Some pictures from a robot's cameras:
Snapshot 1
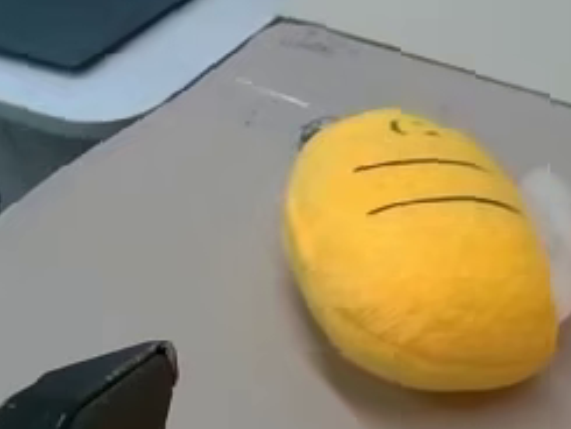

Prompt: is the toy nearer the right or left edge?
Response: right

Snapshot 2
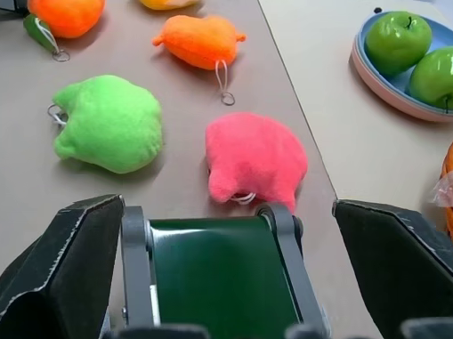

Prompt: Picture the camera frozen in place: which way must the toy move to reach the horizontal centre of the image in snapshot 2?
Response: right

